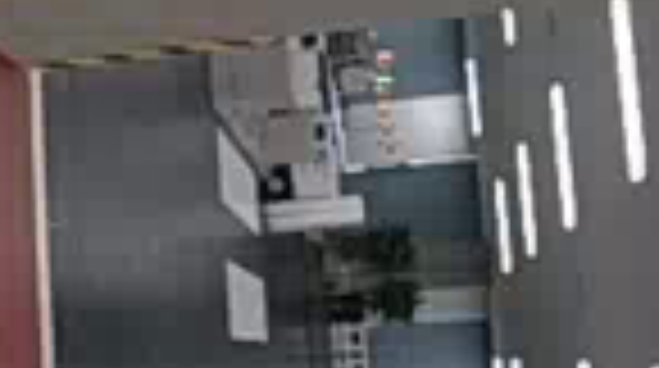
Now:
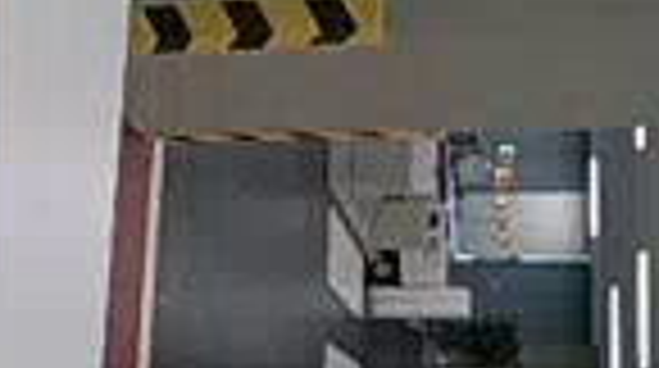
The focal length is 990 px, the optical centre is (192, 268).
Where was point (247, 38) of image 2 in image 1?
out of view
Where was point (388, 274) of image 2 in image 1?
[282, 189]
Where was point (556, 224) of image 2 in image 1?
[440, 127]
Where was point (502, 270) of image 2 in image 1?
[392, 176]
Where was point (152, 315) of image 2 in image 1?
[48, 249]
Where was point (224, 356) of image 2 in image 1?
[126, 278]
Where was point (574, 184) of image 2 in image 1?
[454, 86]
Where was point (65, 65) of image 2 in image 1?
out of view
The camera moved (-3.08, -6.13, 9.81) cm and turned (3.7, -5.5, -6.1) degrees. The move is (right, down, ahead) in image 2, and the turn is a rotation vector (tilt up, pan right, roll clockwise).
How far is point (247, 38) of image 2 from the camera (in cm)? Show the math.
Same point in image 1: out of view, so can't triangulate
Estimated depth: about 224.1 cm
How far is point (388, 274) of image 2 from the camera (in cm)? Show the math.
Same point in image 1: (282, 189)
Lens distortion: small
Without the rotation = (282, 189) rotated by (-3.7, 5.5, 6.1) degrees = (383, 268)
Parallax in y = 268 - 274 = -6 px, too small to triangulate
Estimated depth: about 926.2 cm
